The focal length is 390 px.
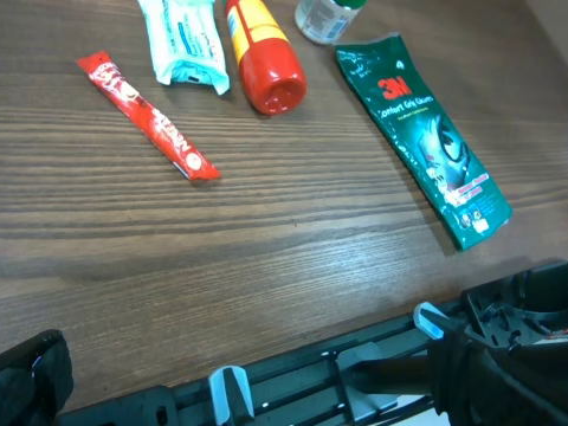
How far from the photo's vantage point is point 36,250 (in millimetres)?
258

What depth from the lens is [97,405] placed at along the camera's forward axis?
0.758 ft

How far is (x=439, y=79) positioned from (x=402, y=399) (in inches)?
18.10

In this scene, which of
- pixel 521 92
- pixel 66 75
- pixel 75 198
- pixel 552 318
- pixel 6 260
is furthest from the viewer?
pixel 521 92

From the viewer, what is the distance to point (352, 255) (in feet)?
1.259

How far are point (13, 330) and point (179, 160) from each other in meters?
0.172

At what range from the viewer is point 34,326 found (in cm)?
24.0

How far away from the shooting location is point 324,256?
368 mm

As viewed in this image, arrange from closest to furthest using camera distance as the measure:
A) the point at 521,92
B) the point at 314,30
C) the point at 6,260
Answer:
1. the point at 6,260
2. the point at 314,30
3. the point at 521,92

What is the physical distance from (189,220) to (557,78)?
2.665 ft

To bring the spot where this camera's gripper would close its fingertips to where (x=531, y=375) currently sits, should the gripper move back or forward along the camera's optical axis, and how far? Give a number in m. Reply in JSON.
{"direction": "back", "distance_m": 0.023}

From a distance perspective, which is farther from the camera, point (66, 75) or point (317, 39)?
point (317, 39)

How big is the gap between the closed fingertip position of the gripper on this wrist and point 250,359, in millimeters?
220

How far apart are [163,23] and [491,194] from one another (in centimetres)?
42.6

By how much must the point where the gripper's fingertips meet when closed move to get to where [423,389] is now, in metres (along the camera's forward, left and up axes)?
(0.155, -0.096, -0.079)

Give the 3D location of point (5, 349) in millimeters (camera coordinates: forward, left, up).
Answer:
(229, 177, -87)

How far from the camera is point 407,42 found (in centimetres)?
59.1

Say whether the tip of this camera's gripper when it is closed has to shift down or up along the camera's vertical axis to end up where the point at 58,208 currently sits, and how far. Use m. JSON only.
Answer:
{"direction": "up", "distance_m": 0.037}

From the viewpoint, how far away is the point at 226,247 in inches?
12.83

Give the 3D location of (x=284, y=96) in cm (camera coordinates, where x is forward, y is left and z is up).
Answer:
(38.2, 0.0, 11.5)

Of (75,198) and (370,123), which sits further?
(370,123)

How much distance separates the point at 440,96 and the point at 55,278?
1.780ft

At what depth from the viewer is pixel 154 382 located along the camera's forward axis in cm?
26.1

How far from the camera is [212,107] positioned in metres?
0.377

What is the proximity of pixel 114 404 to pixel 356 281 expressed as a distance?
23.4cm

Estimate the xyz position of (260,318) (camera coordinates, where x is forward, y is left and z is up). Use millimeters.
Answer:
(315, 19, -87)

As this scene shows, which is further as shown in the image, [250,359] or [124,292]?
[250,359]
